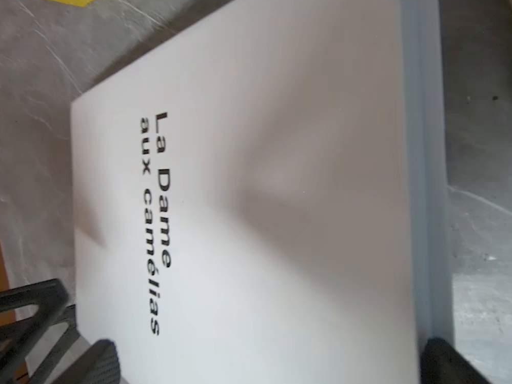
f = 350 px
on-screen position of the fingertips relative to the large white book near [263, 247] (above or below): below
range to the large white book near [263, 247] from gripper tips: 0.036 m
